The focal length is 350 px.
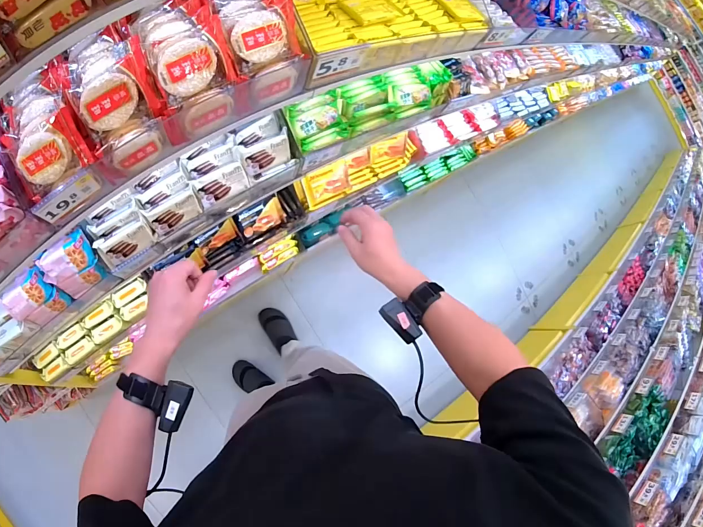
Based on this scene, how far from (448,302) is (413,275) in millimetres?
71

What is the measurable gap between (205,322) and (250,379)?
327 mm

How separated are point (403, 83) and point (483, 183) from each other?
58.80 inches

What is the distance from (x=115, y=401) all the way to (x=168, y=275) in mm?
183

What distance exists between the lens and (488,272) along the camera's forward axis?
199.7cm

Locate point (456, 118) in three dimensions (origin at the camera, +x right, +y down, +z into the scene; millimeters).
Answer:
(382, -530, 1142)

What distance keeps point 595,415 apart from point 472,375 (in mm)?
1248

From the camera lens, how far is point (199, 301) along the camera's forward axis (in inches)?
17.47

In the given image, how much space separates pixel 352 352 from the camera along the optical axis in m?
1.592

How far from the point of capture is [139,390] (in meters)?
0.349

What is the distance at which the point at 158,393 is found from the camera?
37.0 centimetres

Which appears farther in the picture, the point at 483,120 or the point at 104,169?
the point at 483,120

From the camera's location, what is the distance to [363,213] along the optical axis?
0.587 metres

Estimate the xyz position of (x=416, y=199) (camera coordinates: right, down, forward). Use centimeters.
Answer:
(34.2, -33.8, 177.9)

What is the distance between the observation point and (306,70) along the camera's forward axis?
450mm

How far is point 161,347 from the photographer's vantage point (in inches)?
15.62

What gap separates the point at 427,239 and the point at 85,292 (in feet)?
5.349

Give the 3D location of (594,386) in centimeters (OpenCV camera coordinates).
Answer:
(111.1, 52.2, 121.3)

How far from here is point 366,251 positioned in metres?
0.556
